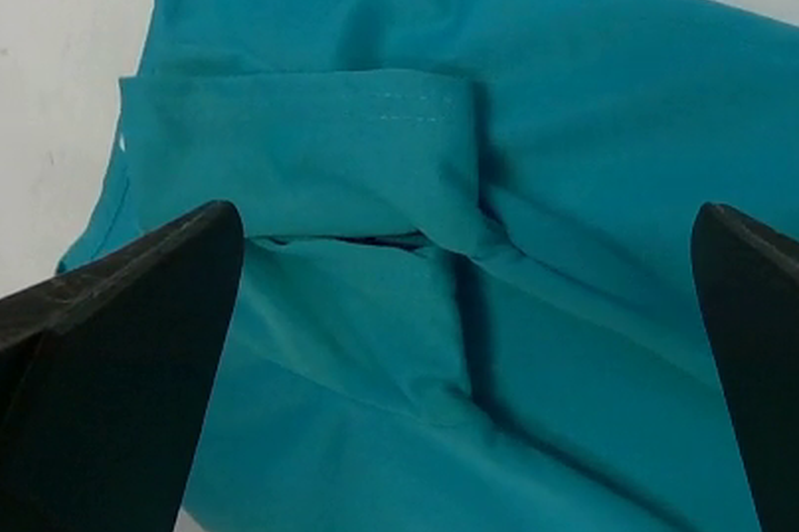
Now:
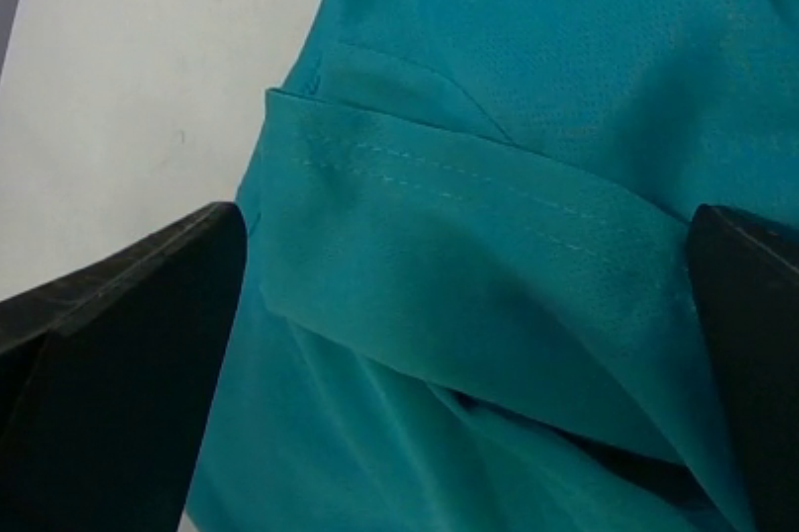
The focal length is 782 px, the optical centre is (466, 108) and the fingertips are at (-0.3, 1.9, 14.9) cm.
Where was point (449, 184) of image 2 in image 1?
[252, 107]
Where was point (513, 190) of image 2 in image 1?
[288, 99]
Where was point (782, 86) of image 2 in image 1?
[421, 0]
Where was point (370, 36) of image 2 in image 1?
[186, 34]
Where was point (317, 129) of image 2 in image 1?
[159, 94]
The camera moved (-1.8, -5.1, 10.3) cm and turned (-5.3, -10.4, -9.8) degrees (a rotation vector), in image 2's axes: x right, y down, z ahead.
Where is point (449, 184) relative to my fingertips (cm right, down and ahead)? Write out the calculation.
In image 1: (252, 107)
Lens distortion: small
Without the rotation = (252, 107) rotated by (5.3, 10.4, 9.8) degrees = (407, 12)
Disparity in y = 12 - 184 = -172 px
Pixels from centre = 12 - 108 = -96 px
Depth = (focal length * move down - pixels from centre * move ahead) / disparity = (782 * (-5.1) - (-96) * 10.3) / (-172) = (-3988.2 - (-988.8)) / (-172) = -2999.4 / (-172) = 17.4 cm
Right of the camera = (x - centre x) * depth / focal length = (449 - 466) * 17.4 / 782 = -0.4 cm
Down from the camera = (y - centre y) * depth / focal length = (184 - 108) * 17.4 / 782 = 1.7 cm
Offset = (right, down, depth) - fingertips = (-0.4, 1.7, 17.4) - (-0.3, 1.9, 14.9) = (-0.1, -0.2, 2.5) cm
Between the fingers? no
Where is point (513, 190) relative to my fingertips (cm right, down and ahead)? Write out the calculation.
In image 1: (288, 99)
Lens distortion: small
Without the rotation = (288, 99) rotated by (5.3, 10.4, 9.8) degrees = (442, 10)
Disparity in y = 10 - 190 = -180 px
Pixels from centre = 10 - 108 = -98 px
Depth = (focal length * move down - pixels from centre * move ahead) / disparity = (782 * (-5.1) - (-98) * 10.3) / (-180) = (-3988.2 - (-1009.4)) / (-180) = -2978.8 / (-180) = 16.5 cm
Right of the camera = (x - centre x) * depth / focal length = (513 - 466) * 16.5 / 782 = 1.0 cm
Down from the camera = (y - centre y) * depth / focal length = (190 - 108) * 16.5 / 782 = 1.7 cm
Offset = (right, down, depth) - fingertips = (1.0, 1.7, 16.5) - (-0.3, 1.9, 14.9) = (1.3, -0.2, 1.6) cm
Between the fingers? maybe
